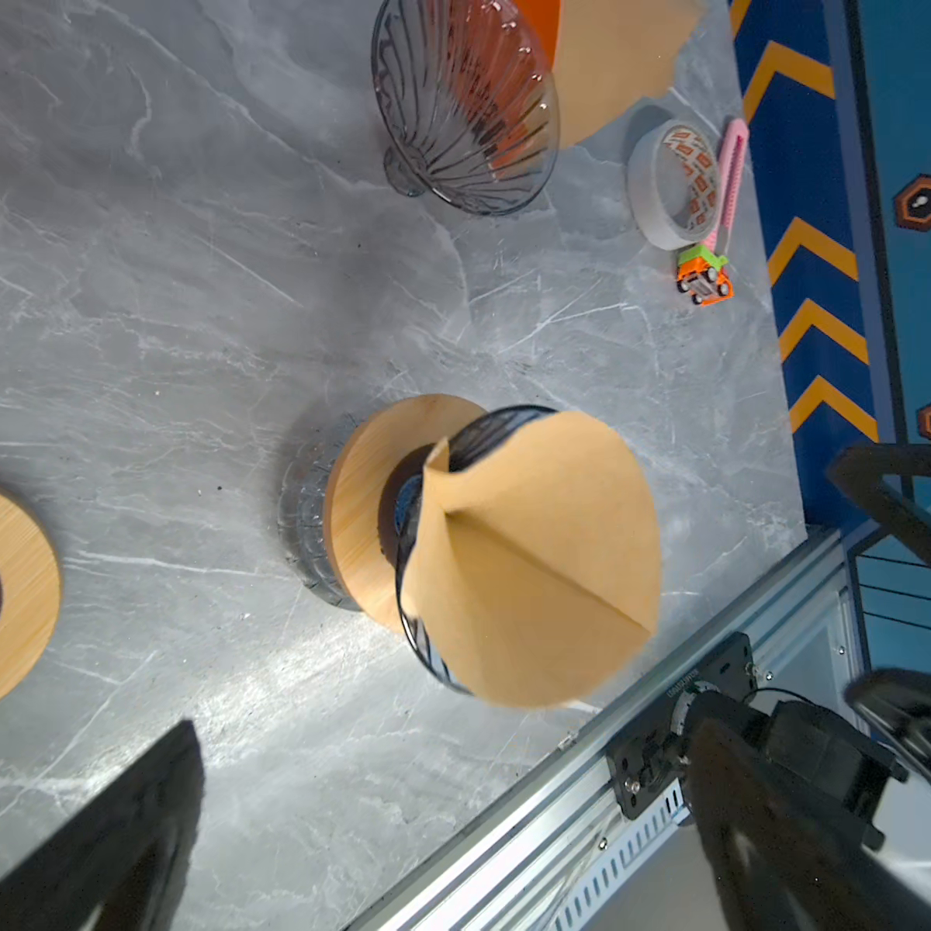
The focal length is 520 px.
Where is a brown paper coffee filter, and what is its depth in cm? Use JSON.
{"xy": [532, 570], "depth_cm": 21.4}
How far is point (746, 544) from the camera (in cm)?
53.2
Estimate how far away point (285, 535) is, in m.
0.302
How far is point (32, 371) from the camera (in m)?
0.244
